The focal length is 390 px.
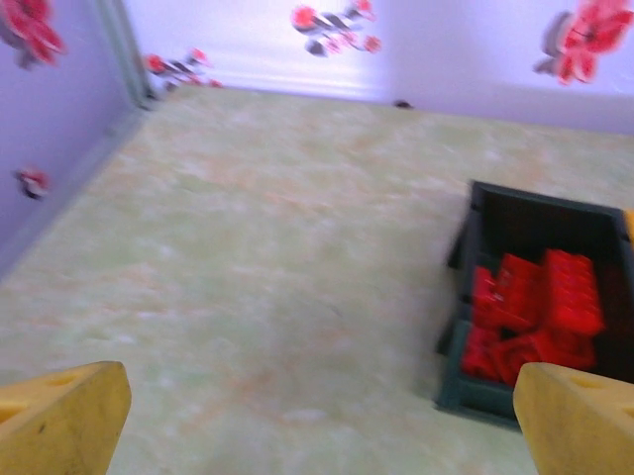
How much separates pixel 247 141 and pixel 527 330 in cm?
37.5

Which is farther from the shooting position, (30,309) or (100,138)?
(100,138)

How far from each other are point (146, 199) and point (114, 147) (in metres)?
0.16

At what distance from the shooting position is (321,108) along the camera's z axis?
21.60 inches

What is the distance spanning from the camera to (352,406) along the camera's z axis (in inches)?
11.21

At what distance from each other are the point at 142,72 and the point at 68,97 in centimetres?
13.1

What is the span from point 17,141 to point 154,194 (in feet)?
0.54

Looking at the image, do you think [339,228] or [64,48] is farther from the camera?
[64,48]

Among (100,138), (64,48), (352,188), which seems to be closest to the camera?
(352,188)

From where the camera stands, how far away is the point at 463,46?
0.49 metres

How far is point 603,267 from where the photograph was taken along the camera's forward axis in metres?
0.30

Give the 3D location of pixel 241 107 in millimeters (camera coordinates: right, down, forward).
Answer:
(-107, -184, 549)

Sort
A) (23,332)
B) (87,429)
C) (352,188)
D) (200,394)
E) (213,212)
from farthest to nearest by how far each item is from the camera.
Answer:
1. (352,188)
2. (213,212)
3. (23,332)
4. (200,394)
5. (87,429)

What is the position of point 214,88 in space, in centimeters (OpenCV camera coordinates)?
(-15.4, -22.3, 58.1)

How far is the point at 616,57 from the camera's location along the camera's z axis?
0.47m

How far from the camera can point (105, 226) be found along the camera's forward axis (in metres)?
0.40

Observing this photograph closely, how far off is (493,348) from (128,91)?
601 mm

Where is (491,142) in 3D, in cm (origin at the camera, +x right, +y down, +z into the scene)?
(22.4, -12.1, 49.7)

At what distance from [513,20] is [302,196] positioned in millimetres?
330

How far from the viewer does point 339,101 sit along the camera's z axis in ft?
1.84

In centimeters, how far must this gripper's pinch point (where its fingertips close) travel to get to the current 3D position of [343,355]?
22.6

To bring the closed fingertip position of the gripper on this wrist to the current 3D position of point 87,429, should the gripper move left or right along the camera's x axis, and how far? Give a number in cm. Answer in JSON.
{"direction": "left", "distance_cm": 4.8}

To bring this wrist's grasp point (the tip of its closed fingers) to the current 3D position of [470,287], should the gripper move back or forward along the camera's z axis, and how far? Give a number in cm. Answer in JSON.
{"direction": "forward", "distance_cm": 16.6}

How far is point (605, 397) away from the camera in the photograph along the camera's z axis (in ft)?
0.23

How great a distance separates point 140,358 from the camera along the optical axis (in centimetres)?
30.7

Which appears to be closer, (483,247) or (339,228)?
(483,247)

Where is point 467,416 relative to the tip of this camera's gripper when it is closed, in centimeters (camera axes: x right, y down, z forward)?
(10.3, 9.5, 17.3)
